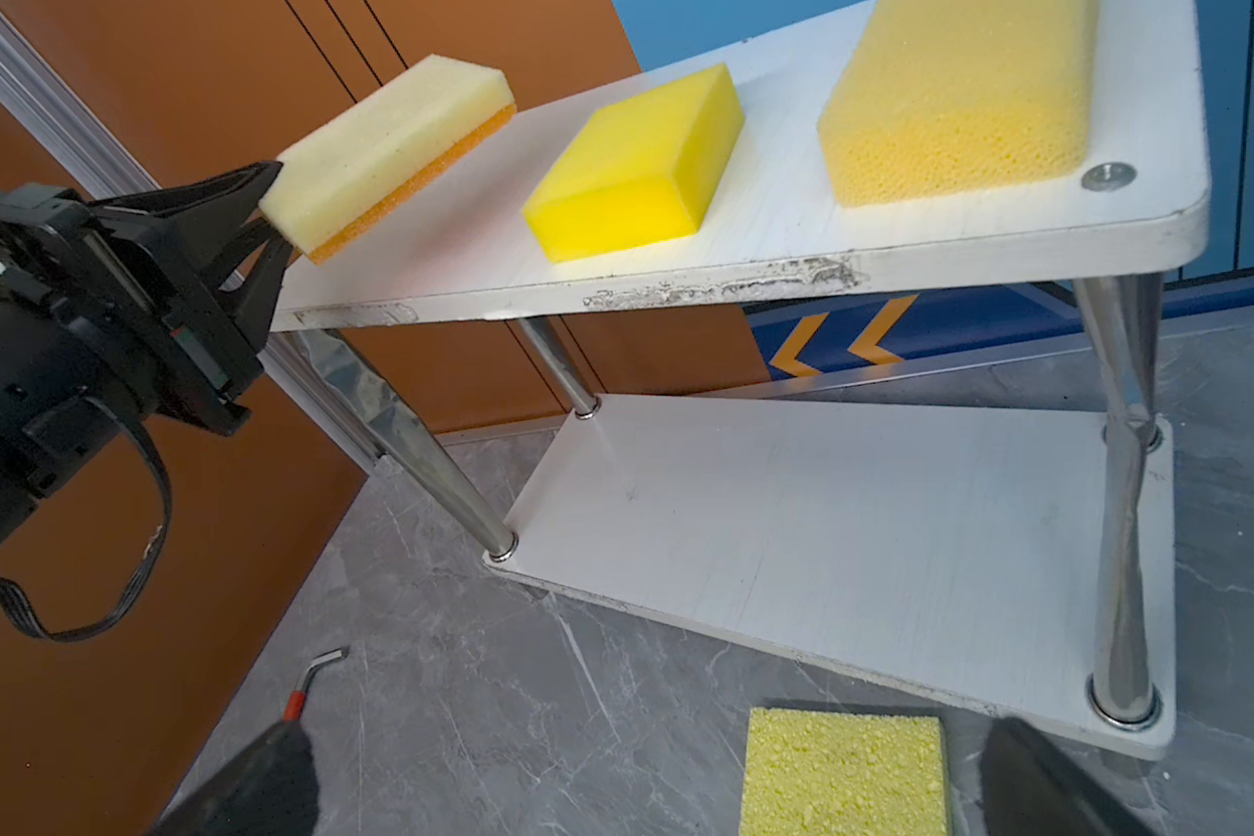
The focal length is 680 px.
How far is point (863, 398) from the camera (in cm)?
65.5
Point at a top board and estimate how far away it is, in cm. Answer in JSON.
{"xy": [450, 257], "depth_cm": 35.3}
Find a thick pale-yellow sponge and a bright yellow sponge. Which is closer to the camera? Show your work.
Thick pale-yellow sponge: at (423, 120), depth ≈ 32.0 cm
Bright yellow sponge: at (624, 191), depth ≈ 25.4 cm
Comparison: 25.4 < 32.0
Closer to the camera: bright yellow sponge
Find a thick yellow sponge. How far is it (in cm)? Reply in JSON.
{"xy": [960, 102], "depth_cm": 18.6}
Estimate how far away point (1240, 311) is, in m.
0.53
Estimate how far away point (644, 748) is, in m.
0.50
